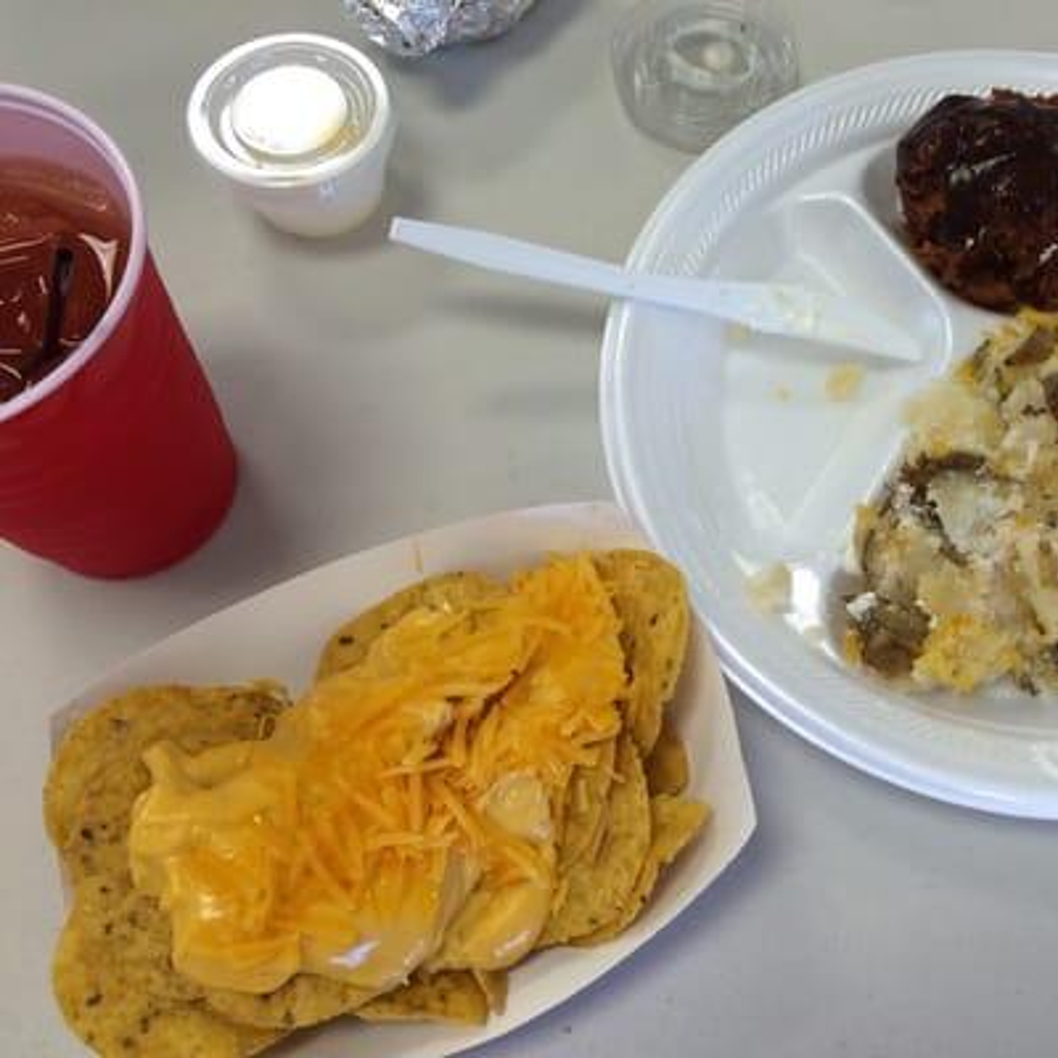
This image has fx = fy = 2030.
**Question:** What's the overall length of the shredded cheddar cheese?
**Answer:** 14.0 centimeters.

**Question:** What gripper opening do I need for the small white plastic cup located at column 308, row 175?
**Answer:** 6.6 centimeters.

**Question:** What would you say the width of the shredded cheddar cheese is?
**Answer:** 8.1 centimeters.

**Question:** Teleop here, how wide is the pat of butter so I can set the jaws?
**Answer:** 3.5 centimeters.

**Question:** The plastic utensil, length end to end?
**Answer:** 16.6 centimeters.

